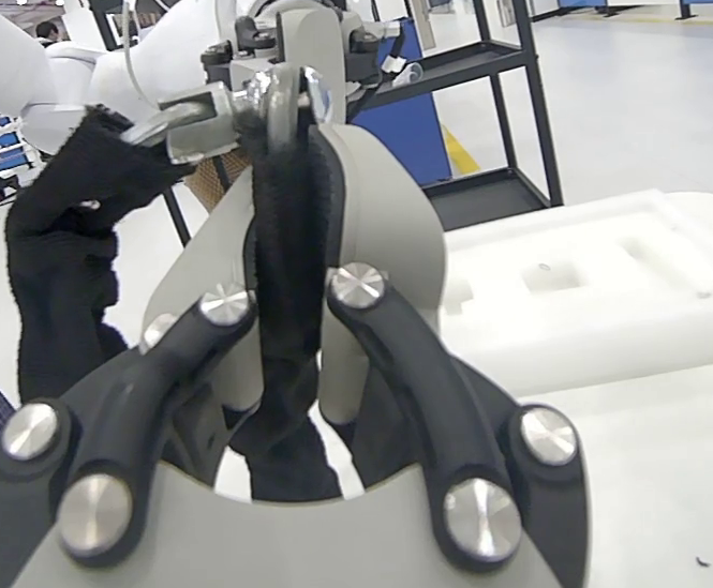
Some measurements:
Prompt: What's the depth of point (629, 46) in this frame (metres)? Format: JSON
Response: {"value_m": 3.68}

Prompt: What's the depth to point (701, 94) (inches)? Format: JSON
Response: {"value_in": 99}

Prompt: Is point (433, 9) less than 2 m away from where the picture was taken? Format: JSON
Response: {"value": false}

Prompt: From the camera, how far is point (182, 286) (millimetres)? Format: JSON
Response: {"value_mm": 92}

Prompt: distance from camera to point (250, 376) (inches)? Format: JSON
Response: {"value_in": 4}

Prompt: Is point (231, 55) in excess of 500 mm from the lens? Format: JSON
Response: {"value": false}

